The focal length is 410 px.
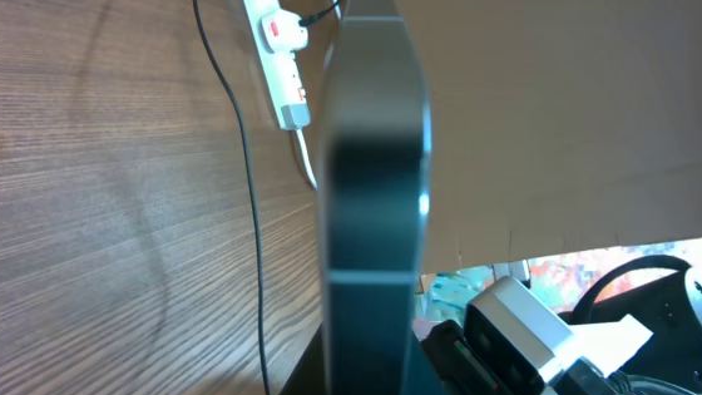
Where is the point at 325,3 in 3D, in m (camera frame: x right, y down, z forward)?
(-0.049, -0.373, 0.778)

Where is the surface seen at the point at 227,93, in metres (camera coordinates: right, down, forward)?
(-0.143, -0.121, 0.476)

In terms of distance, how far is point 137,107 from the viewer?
362 mm

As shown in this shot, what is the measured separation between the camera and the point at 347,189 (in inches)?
1.81

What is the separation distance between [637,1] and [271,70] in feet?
2.253

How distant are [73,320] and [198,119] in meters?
0.221

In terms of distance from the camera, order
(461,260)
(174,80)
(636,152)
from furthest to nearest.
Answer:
1. (461,260)
2. (636,152)
3. (174,80)

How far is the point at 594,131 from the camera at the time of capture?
0.790m

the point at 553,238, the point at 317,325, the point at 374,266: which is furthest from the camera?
the point at 553,238

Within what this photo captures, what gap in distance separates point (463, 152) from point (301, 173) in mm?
445

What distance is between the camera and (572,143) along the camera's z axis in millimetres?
810

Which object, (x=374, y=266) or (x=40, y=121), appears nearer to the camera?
(x=374, y=266)

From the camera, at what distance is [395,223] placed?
4.7 cm

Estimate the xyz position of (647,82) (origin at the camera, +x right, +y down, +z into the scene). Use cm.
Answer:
(56.1, -21.8, 74.2)

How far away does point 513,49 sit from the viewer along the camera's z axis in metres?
0.815

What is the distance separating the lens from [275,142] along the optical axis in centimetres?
54.5

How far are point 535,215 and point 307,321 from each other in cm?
57.6

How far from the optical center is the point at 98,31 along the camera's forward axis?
0.341 m

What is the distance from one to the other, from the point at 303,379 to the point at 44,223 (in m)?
0.293

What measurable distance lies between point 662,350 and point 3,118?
407mm

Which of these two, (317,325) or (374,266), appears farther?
(317,325)

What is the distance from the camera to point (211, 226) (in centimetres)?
41.6

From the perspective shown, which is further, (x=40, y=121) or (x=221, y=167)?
(x=221, y=167)
